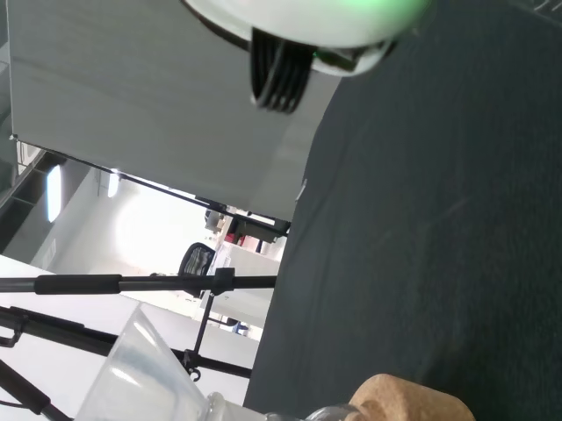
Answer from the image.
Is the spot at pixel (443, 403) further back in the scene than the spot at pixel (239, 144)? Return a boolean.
False
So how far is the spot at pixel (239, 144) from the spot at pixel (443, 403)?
1.65 meters
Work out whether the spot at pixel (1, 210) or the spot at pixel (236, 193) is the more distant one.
The spot at pixel (1, 210)
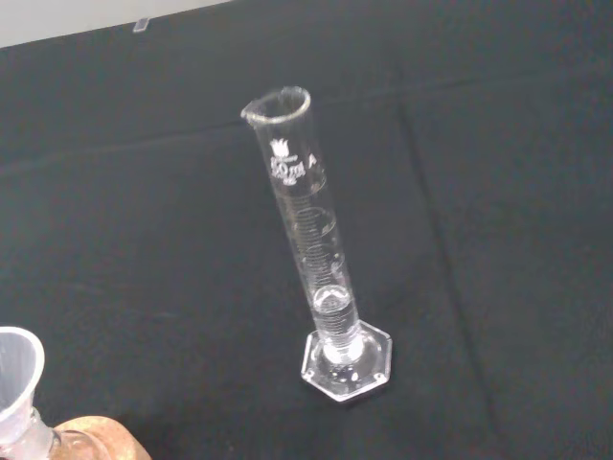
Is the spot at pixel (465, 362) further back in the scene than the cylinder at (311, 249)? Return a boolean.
True
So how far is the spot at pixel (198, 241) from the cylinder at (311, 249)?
0.21 meters
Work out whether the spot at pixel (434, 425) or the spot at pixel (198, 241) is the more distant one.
The spot at pixel (198, 241)
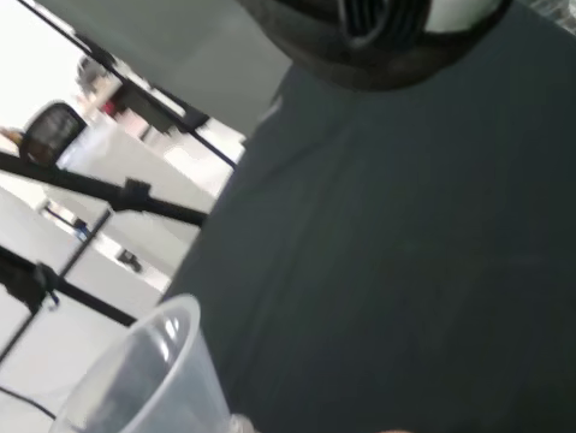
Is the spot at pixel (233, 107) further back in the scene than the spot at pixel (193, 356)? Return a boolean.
True
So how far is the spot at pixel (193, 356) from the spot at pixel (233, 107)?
1.93 meters
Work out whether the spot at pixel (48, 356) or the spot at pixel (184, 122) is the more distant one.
The spot at pixel (184, 122)
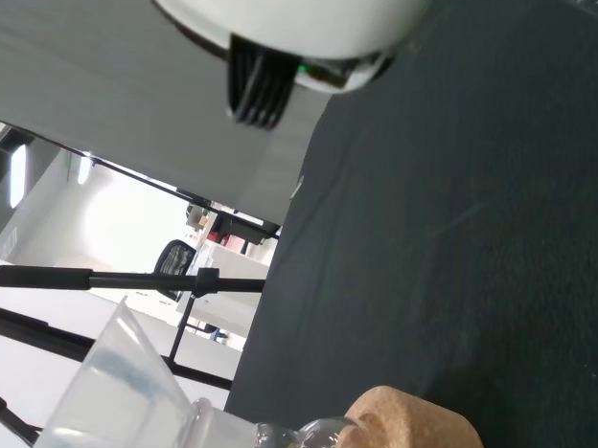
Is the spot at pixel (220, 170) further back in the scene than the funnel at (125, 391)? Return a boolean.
True
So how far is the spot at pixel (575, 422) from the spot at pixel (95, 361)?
0.13 meters
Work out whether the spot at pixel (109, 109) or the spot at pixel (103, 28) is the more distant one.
The spot at pixel (109, 109)
